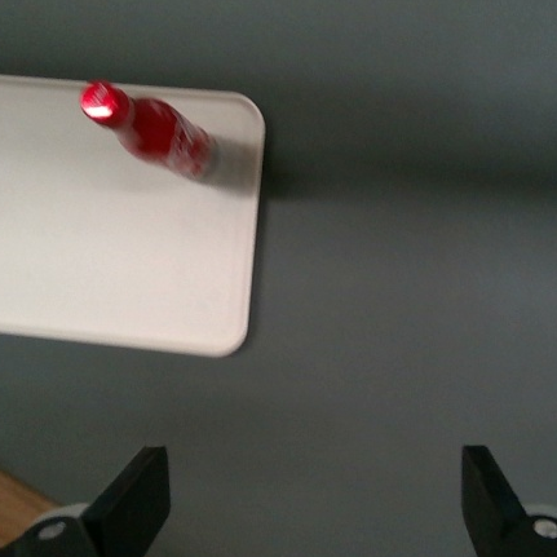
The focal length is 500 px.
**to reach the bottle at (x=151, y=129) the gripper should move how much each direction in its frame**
0.137 m left, 0.143 m up, 0.247 m forward

